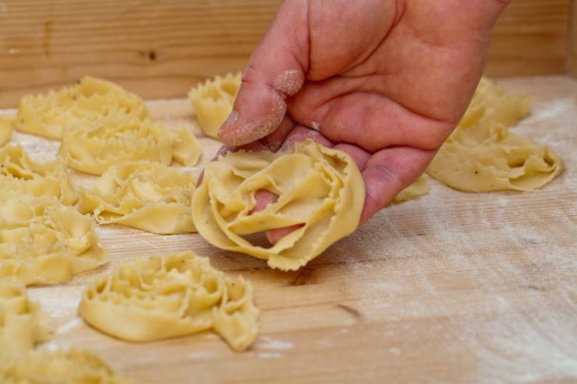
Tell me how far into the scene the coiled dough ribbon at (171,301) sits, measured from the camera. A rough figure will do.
21 inches
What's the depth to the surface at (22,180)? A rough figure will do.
26 inches
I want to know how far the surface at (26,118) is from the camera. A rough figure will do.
30 inches
